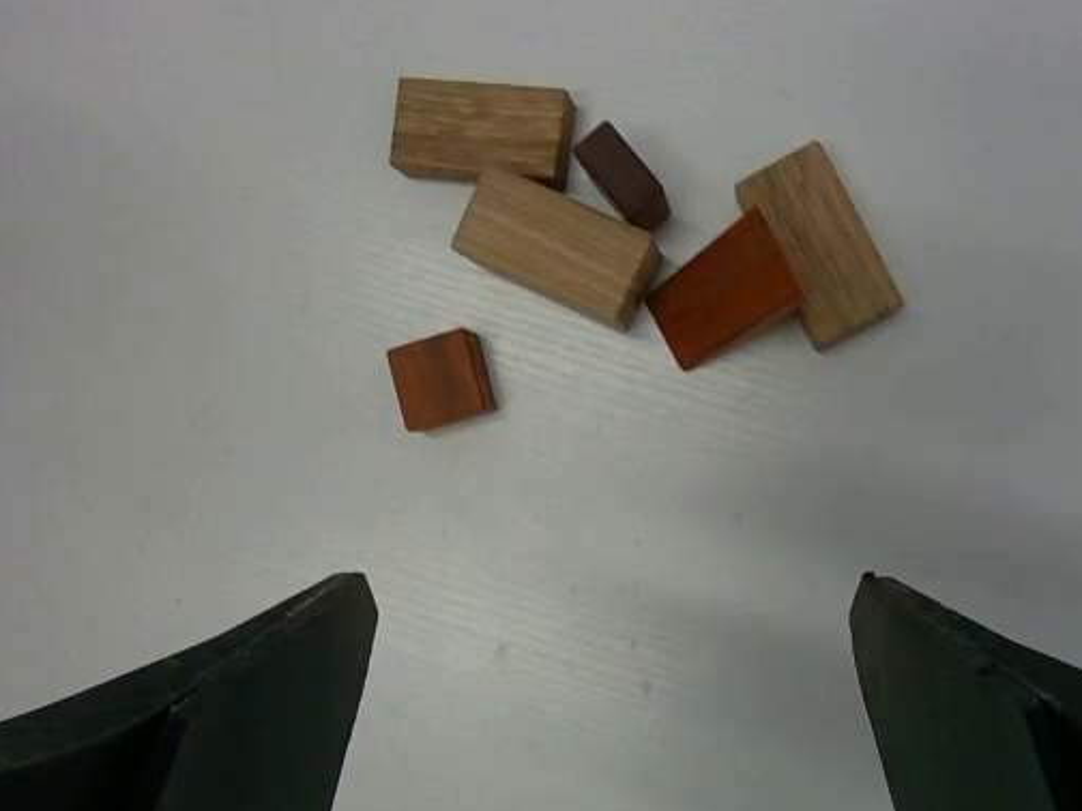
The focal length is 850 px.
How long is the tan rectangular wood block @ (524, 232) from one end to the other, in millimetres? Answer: It's about 61 millimeters long.
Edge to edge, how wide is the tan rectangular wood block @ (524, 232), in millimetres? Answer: 30 millimeters
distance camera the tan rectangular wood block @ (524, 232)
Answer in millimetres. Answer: It's 264 millimeters away.
